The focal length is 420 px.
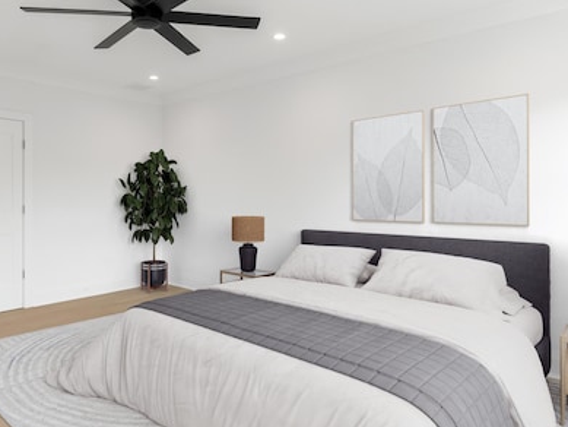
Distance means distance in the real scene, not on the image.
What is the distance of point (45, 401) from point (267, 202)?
2.88m

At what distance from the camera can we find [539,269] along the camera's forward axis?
3.09 meters

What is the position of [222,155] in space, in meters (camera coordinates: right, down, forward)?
(-0.77, -0.71, 5.14)

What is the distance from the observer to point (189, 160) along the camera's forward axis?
5.54 m

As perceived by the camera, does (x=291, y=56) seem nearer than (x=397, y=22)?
No

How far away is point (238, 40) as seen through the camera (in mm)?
3796

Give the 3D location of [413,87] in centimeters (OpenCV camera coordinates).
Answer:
(108, -107, 369)

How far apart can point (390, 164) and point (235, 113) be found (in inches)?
80.8

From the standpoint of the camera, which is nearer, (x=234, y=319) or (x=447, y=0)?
(x=234, y=319)

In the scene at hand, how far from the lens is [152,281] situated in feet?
17.9

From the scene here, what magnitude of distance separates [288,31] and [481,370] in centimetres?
294

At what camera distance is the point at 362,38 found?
12.6 feet

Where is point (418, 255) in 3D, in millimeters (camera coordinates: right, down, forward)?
(985, 311, 3260)

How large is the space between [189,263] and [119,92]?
242 cm

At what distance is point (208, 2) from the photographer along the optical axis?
3.00 metres

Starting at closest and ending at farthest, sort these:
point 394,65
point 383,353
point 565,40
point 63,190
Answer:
point 383,353, point 565,40, point 394,65, point 63,190

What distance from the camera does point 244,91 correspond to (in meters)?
4.90

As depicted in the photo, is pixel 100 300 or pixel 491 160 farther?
pixel 100 300

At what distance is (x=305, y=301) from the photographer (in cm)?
270

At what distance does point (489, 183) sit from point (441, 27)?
4.26 ft

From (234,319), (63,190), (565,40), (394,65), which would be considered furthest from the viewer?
(63,190)

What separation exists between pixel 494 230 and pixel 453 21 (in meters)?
1.64

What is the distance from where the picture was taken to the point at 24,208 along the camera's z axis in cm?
452
